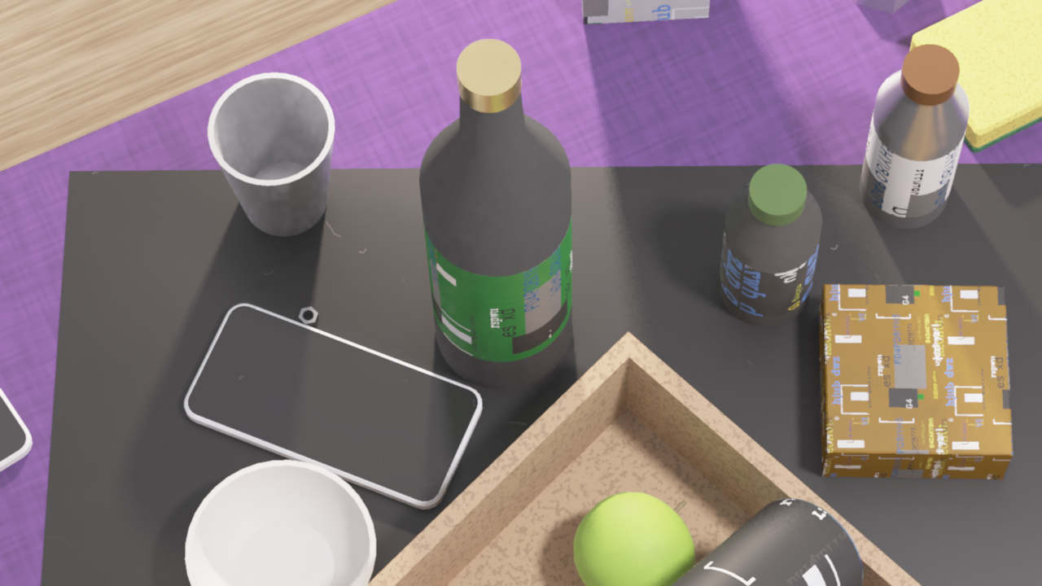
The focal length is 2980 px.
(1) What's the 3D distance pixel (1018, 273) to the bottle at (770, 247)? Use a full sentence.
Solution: Measured in 3D, the distance from pixel (1018, 273) to the bottle at (770, 247) is 0.17 m.
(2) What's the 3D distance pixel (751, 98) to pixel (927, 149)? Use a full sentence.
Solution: Measured in 3D, the distance from pixel (751, 98) to pixel (927, 149) is 0.16 m.
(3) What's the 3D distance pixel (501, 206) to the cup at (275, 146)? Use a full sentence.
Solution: Measured in 3D, the distance from pixel (501, 206) to the cup at (275, 146) is 0.27 m.
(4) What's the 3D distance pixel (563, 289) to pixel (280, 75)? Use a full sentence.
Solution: Measured in 3D, the distance from pixel (563, 289) to pixel (280, 75) is 0.20 m.
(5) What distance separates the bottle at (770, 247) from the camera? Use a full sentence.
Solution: The bottle at (770, 247) lies at roughly 1.57 m from the camera.
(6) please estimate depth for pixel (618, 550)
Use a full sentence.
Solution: The z-distance from the camera to pixel (618, 550) is 1.53 m.
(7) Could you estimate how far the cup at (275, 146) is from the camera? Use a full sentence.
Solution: The range from the camera to the cup at (275, 146) is 1.68 m.
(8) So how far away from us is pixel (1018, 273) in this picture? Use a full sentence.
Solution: In this image, the depth of pixel (1018, 273) is roughly 1.66 m.
